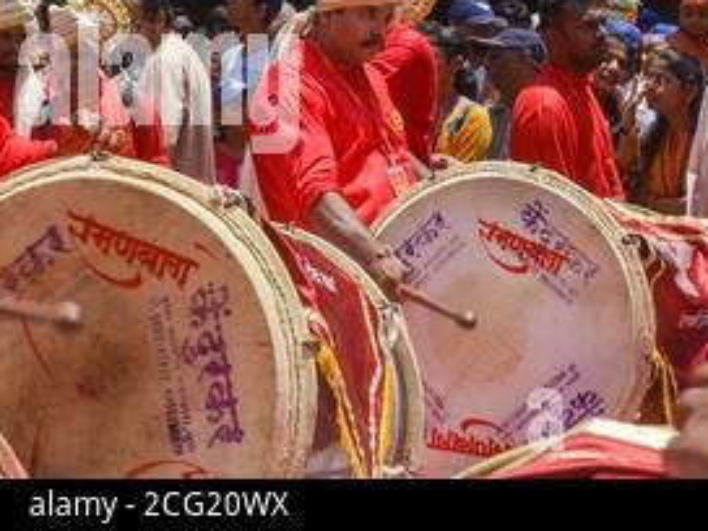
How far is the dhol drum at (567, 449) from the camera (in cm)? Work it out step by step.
Endpoints: (455, 476), (667, 473)
True size ≈ 22.2 cm
Size in the image = √((667 - 455)² + (476 - 473)²) = 212 px
Focal length ≈ 2010 px
Distance = focal length × true size / size in the image = 2010 × 22.2 / 212 = 210.5 cm
